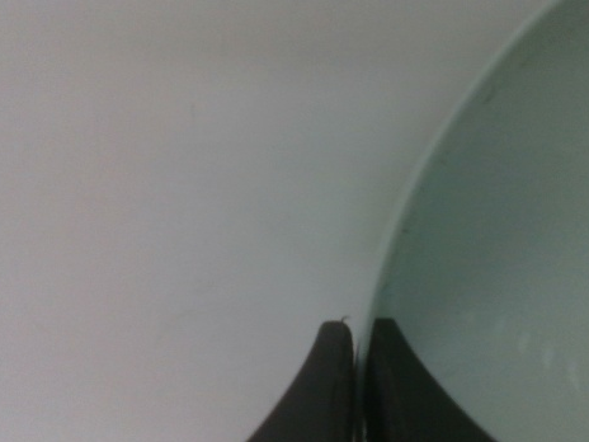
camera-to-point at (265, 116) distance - 135 mm.
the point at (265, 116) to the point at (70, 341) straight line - 71 mm.
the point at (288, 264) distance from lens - 143 mm.
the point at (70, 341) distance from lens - 142 mm.
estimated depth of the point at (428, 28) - 134 mm.
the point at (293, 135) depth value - 137 mm.
